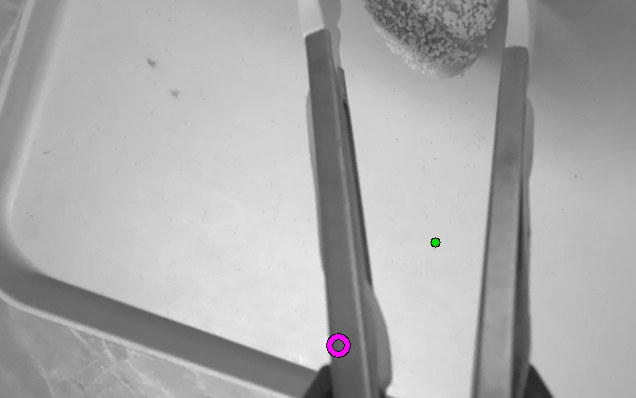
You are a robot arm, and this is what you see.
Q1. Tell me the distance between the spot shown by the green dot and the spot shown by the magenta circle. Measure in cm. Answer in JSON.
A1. {"estimate_cm": 13.2}

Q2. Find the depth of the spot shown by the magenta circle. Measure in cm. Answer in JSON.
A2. {"estimate_cm": 8.7}

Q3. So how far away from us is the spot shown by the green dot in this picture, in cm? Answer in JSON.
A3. {"estimate_cm": 20.9}

